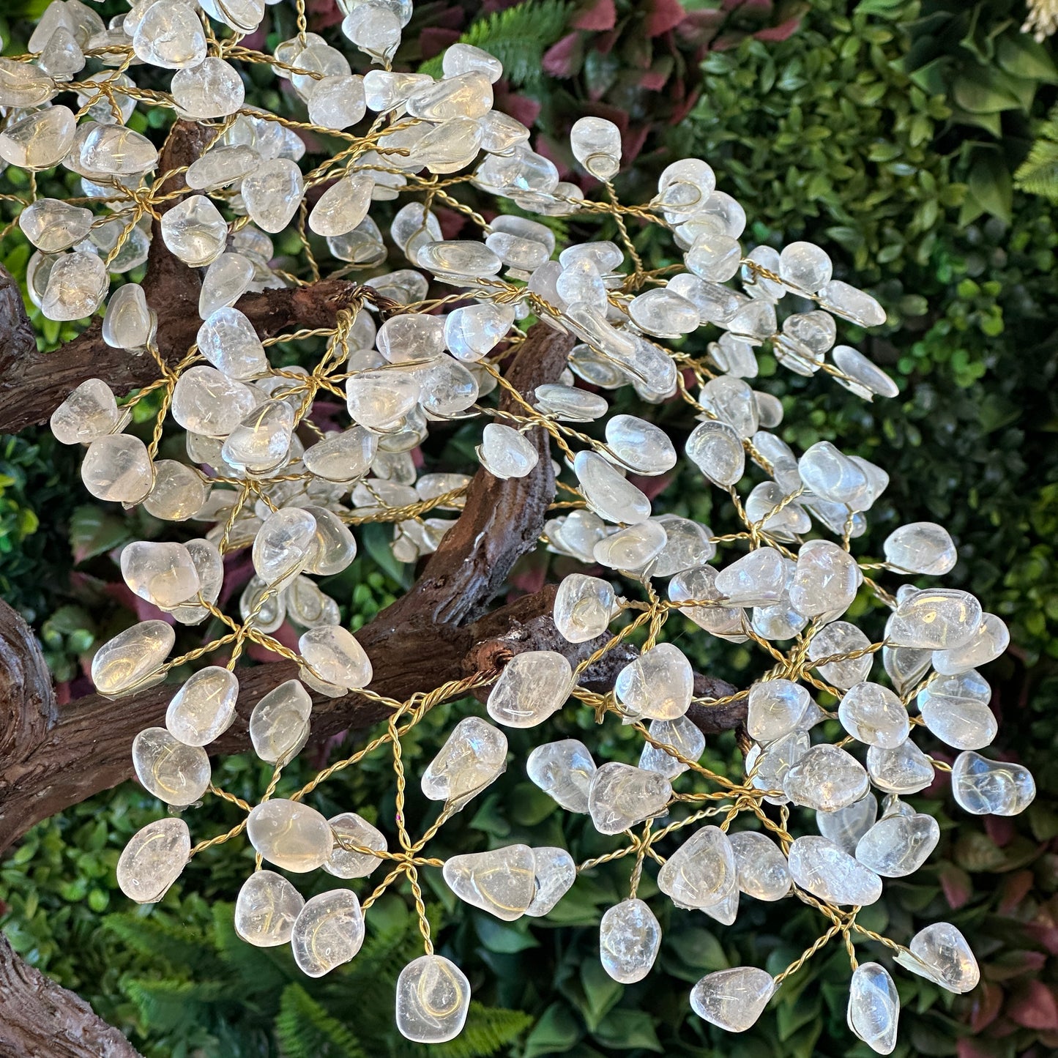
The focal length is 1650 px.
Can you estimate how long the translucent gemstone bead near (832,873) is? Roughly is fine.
Maybe 2 cm.
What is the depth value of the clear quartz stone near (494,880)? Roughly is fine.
Close to 36 cm.
